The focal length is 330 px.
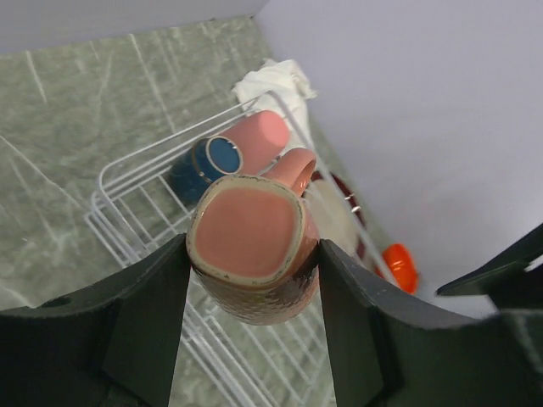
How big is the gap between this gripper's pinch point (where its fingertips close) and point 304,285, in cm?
2.8

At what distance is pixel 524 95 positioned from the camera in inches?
22.87

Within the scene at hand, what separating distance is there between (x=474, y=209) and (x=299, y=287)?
28.50 inches

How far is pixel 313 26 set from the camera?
2.258 feet

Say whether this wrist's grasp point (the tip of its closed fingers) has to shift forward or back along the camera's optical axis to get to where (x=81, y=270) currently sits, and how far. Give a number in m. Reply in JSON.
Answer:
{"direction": "forward", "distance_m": 0.188}

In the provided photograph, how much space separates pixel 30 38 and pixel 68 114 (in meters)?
0.089

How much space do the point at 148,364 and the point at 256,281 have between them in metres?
0.046

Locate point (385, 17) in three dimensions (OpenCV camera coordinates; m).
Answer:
(0.217, -0.355, 0.620)

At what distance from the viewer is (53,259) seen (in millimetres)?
324

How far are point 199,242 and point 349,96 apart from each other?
2.229 ft

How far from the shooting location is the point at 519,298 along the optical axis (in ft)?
1.051

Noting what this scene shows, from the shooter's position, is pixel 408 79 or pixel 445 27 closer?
pixel 445 27

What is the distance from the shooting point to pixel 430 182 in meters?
0.739

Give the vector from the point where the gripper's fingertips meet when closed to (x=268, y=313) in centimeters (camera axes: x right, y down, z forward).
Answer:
(0.5, 3.1, 0.2)

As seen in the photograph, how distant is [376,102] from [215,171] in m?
0.479

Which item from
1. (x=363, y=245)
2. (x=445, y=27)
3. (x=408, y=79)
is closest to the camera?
(x=445, y=27)

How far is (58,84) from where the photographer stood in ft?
1.249

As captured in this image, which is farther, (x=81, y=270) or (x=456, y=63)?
(x=456, y=63)

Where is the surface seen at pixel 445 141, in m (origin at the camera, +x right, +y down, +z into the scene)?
(0.360, -0.133, 0.681)

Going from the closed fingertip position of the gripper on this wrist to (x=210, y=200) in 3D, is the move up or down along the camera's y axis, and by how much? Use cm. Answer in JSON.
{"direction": "up", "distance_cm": 2.0}

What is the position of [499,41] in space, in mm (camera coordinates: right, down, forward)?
(390, -279, 560)

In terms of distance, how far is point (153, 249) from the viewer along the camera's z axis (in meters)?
0.398

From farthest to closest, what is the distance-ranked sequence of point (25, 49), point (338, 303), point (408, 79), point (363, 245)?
point (363, 245) > point (408, 79) > point (25, 49) > point (338, 303)

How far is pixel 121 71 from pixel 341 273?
0.457 meters

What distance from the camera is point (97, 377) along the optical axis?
0.066 meters

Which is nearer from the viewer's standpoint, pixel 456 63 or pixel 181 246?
pixel 181 246

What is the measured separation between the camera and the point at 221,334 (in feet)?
1.396
